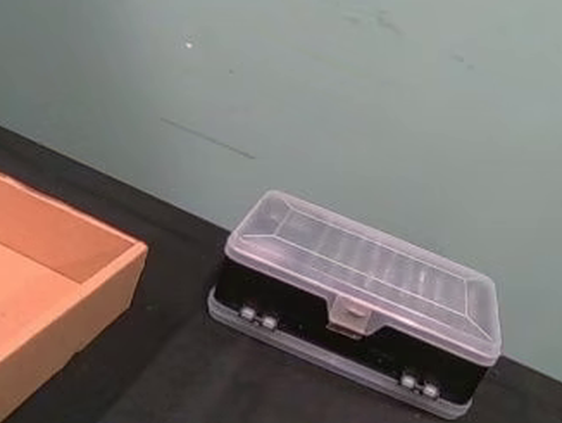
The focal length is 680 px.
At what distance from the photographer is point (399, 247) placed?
0.42 metres

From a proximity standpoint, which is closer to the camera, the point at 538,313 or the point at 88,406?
the point at 88,406

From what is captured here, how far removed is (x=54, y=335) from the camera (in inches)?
10.96

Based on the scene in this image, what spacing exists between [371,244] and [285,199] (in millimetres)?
60

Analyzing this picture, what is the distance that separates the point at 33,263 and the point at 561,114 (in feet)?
1.62

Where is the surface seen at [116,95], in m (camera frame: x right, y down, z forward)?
(-0.190, -0.133, 0.777)

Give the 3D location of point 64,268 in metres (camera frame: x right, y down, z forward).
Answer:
(-0.117, 0.031, 0.363)

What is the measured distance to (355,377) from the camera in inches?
14.54

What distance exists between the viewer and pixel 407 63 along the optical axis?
0.67m

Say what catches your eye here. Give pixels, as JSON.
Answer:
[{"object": "clear lid", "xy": [359, 301]}]

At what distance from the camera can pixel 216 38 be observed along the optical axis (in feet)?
2.35

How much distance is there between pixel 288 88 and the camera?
71.1cm

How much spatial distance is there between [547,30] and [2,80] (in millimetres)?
613

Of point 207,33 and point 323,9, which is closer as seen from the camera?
point 323,9

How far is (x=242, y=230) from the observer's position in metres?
0.37

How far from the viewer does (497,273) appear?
706mm

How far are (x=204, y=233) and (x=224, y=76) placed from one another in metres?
0.31

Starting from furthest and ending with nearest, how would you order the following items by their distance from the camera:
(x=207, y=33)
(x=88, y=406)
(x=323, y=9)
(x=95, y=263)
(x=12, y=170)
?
(x=207, y=33), (x=323, y=9), (x=12, y=170), (x=95, y=263), (x=88, y=406)
